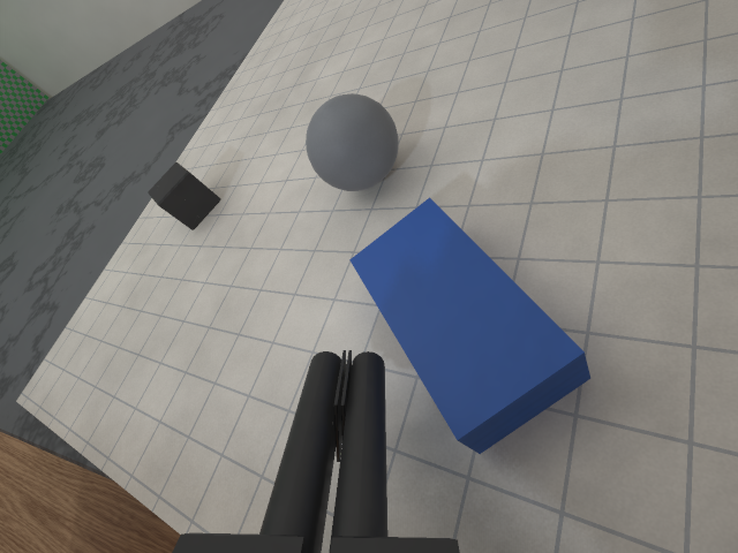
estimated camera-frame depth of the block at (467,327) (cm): 11.3
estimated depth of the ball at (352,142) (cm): 16.6
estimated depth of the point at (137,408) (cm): 20.1
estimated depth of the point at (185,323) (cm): 21.8
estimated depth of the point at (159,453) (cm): 17.7
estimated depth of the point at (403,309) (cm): 12.7
